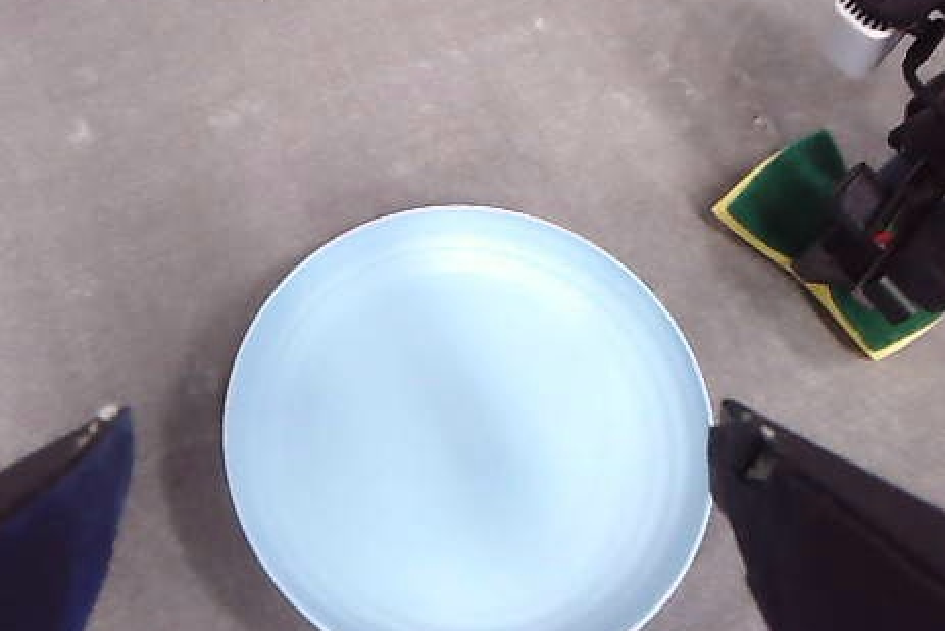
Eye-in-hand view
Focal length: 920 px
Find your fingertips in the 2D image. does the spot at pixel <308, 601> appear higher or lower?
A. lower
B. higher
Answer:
A
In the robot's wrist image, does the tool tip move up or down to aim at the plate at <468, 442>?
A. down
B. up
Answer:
A
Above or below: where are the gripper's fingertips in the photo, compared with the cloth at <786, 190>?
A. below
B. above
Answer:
A
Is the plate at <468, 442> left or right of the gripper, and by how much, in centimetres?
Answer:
Right 1.9 cm.
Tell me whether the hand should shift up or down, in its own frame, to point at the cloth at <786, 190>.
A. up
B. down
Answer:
B
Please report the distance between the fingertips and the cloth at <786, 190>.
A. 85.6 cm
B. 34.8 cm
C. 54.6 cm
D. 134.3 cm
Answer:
B
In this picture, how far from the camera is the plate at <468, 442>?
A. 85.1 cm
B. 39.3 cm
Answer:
B
